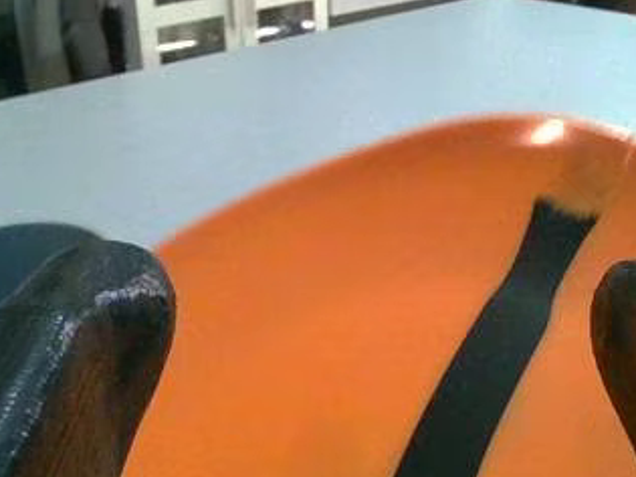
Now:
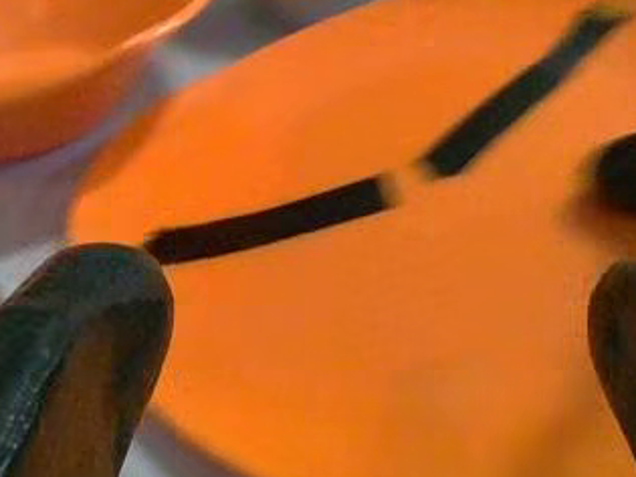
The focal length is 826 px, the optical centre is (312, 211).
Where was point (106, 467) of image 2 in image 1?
on the gripper
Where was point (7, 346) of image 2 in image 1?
on the gripper
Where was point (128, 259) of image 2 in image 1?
on the gripper
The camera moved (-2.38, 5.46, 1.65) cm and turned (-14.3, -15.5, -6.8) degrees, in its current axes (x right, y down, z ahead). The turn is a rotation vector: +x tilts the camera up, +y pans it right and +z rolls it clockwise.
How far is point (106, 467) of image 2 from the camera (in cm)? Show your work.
In image 1: it moves with the camera, so can't triangulate
Depth by eye: about 8.3 cm
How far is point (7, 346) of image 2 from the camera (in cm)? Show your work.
In image 1: it moves with the camera, so can't triangulate
Depth by eye: about 7.1 cm
